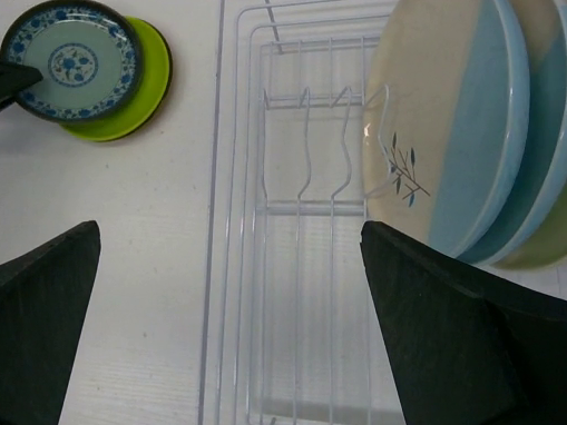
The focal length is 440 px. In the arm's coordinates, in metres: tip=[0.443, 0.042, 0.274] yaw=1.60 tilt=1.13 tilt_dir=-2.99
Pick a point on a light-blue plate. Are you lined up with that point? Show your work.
Light-blue plate: at (544, 11)
Where the gripper would land, going straight down: (306, 267)
Error right in the picture ≈ 0.151 m
Error up in the picture ≈ 0.123 m
Picture right, in the arm's axes = (cos(yaw), sin(yaw)) = (cos(1.60), sin(1.60)) = (-0.029, 1.000)
Picture up, in the arm's axes = (-sin(yaw), cos(yaw)) = (-1.000, -0.029)
Move = error right · picture right + error up · picture up = 0.151 · (-0.029, 1.000) + 0.123 · (-1.000, -0.029) = (-0.127, 0.147) m
Target = tip + move = (0.443, 0.042) + (-0.127, 0.147) = (0.316, 0.189) m
Distance to move = √((-0.127)² + 0.147²) = 0.194 m
Lined up (within 0.02 m)? 0.194 ≥ 0.02, so no
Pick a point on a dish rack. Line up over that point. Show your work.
Dish rack: at (293, 354)
Where the gripper would land, going straight down: (306, 267)
Error right in the picture ≈ -0.016 m
Error up in the picture ≈ -0.077 m
Picture right, in the arm's axes = (cos(yaw), sin(yaw)) = (cos(1.60), sin(1.60)) = (-0.029, 1.000)
Picture up, in the arm's axes = (-sin(yaw), cos(yaw)) = (-1.000, -0.029)
Move = error right · picture right + error up · picture up = -0.016 · (-0.029, 1.000) + (-0.077) · (-1.000, -0.029) = (0.077, -0.014) m
Target = tip + move = (0.443, 0.042) + (0.077, -0.014) = (0.520, 0.028) m
Distance to move = √(0.077² + (-0.014)²) = 0.078 m
Lined up before the move (within 0.02 m)? 0.078 ≥ 0.02, so no
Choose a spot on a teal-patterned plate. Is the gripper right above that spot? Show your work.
Teal-patterned plate: at (86, 50)
Where the gripper would land, going straight down: (306, 267)
Error right in the picture ≈ -0.220 m
Error up in the picture ≈ 0.235 m
Picture right, in the arm's axes = (cos(yaw), sin(yaw)) = (cos(1.60), sin(1.60)) = (-0.029, 1.000)
Picture up, in the arm's axes = (-sin(yaw), cos(yaw)) = (-1.000, -0.029)
Move = error right · picture right + error up · picture up = -0.220 · (-0.029, 1.000) + 0.235 · (-1.000, -0.029) = (-0.229, -0.227) m
Target = tip + move = (0.443, 0.042) + (-0.229, -0.227) = (0.214, -0.185) m
Distance to move = √((-0.229)² + (-0.227)²) = 0.322 m
Lined up (within 0.02 m)? 0.322 ≥ 0.02, so no
